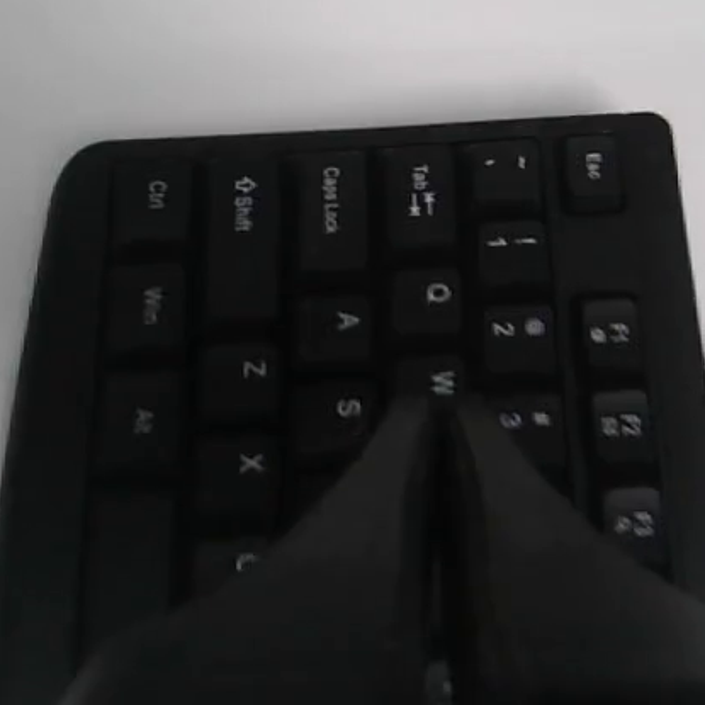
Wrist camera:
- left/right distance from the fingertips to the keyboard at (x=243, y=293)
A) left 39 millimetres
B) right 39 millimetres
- A
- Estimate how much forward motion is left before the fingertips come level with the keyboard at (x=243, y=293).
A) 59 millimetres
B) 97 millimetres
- A
